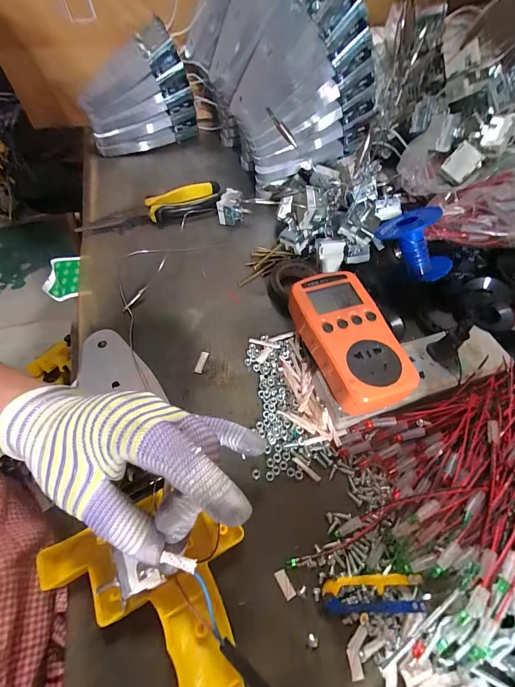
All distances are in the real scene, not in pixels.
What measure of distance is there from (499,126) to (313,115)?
203 millimetres

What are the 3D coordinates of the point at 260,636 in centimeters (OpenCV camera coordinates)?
(0.2, 19.5, 20.7)

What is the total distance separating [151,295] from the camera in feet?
1.120

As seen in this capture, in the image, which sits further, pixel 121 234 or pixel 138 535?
pixel 121 234

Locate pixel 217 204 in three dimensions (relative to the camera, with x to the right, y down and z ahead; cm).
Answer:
(-4.9, -17.4, 39.0)

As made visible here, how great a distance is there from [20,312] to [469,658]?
1.481 metres

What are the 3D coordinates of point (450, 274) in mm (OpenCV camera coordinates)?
(204, -73, 330)

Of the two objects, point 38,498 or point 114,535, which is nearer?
point 114,535

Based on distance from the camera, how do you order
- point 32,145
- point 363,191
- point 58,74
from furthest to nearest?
point 32,145
point 58,74
point 363,191

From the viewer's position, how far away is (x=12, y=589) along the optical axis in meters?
0.198

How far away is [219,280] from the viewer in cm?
36.6

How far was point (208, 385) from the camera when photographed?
0.300m

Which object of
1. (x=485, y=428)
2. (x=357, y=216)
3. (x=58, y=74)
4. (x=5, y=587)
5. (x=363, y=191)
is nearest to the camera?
(x=5, y=587)

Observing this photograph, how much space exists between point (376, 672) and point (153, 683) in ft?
0.462

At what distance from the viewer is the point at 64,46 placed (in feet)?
1.370

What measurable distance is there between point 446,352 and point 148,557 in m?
0.283

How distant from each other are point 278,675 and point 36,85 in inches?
28.98

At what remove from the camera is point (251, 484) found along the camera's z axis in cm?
25.5

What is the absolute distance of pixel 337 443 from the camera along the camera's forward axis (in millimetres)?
266

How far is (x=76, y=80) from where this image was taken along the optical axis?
451 millimetres

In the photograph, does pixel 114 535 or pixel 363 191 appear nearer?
pixel 114 535

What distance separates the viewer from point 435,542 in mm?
217

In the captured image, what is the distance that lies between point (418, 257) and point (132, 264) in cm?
32.1
